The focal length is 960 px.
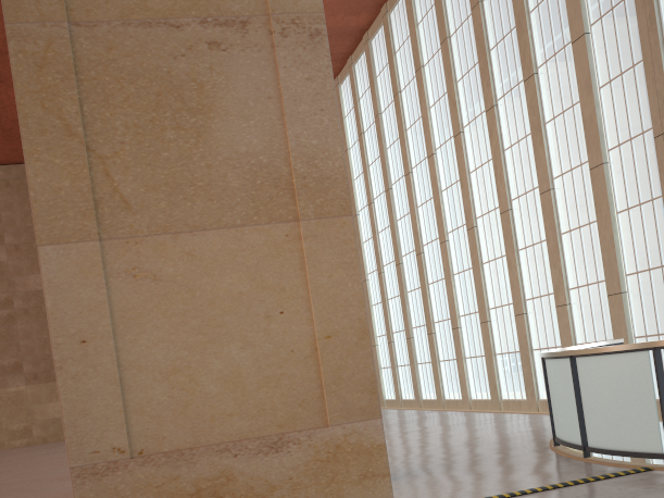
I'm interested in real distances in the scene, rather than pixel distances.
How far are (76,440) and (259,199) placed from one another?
289cm

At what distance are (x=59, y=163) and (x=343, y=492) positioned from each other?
163 inches

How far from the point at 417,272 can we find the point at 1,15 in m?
19.5

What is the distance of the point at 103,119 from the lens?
9.50 m

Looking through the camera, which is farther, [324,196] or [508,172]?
[508,172]

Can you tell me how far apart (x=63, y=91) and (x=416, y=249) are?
3336 centimetres

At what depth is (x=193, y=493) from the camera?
910 cm

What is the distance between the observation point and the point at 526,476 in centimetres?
1396

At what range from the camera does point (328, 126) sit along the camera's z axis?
9926mm

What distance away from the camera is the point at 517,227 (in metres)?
31.9

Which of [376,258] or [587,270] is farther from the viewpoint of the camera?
[376,258]

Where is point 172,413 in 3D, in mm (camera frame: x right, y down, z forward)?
(-1525, 1572, 9204)

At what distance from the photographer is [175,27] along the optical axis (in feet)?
32.1

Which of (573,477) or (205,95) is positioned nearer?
(205,95)

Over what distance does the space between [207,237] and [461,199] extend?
2792 centimetres

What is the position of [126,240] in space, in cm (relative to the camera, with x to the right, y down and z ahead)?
(-194, -6, 936)

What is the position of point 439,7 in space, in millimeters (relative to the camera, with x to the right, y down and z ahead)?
(4013, -8860, 36605)

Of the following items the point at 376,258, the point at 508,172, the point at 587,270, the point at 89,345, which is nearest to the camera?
the point at 89,345

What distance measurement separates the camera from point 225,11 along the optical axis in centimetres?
991

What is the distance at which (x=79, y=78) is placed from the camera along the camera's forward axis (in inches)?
375

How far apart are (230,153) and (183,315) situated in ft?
5.45

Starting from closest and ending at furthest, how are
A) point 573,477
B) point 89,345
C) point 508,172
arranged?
point 89,345 < point 573,477 < point 508,172

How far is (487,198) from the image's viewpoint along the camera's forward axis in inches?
1345
